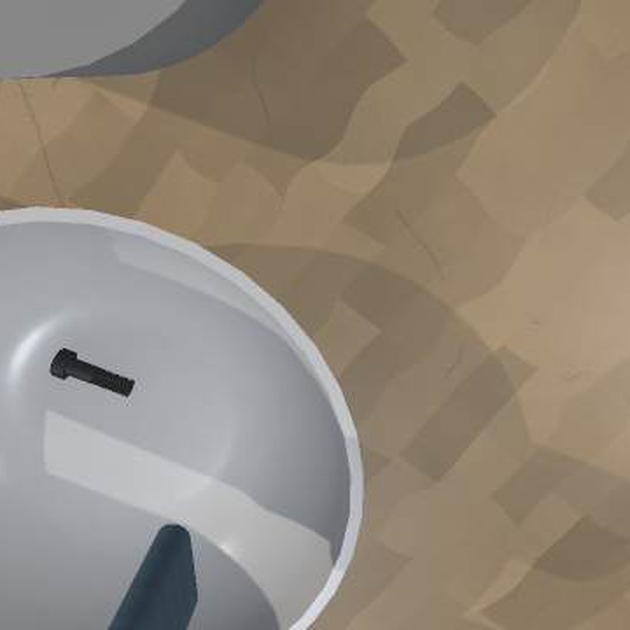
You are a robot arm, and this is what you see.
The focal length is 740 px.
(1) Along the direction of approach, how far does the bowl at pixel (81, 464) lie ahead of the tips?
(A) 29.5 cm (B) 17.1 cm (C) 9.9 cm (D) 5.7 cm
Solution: (C)
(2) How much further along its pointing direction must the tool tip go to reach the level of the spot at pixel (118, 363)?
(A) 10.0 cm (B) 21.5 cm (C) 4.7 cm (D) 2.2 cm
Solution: (A)
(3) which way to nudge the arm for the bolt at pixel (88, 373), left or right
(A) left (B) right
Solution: (A)
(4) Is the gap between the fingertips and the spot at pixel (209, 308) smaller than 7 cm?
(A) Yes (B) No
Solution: (B)
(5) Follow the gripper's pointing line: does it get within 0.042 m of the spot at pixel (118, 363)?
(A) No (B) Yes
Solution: (A)
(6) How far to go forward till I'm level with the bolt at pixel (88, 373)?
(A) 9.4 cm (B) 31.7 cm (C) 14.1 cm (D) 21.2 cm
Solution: (A)
